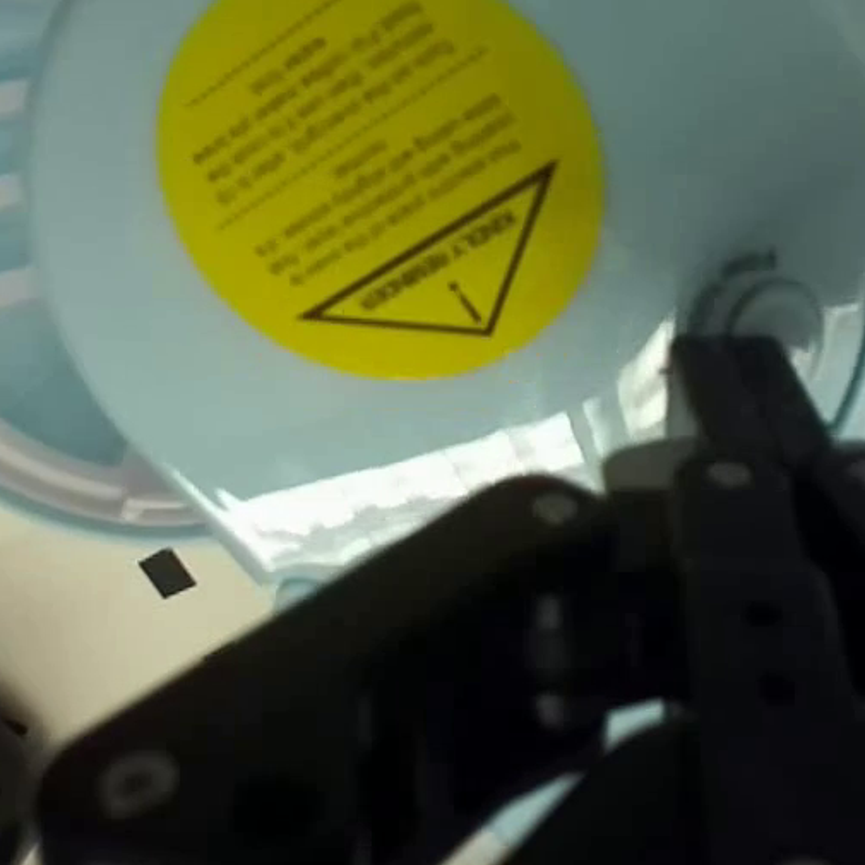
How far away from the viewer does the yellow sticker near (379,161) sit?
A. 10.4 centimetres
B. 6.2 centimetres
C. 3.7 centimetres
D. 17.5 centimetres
D.
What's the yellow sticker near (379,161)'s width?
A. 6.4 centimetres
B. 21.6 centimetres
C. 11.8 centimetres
A.
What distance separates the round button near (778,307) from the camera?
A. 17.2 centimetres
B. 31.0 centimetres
A.
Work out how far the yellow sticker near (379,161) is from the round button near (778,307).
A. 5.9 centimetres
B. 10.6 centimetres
A.
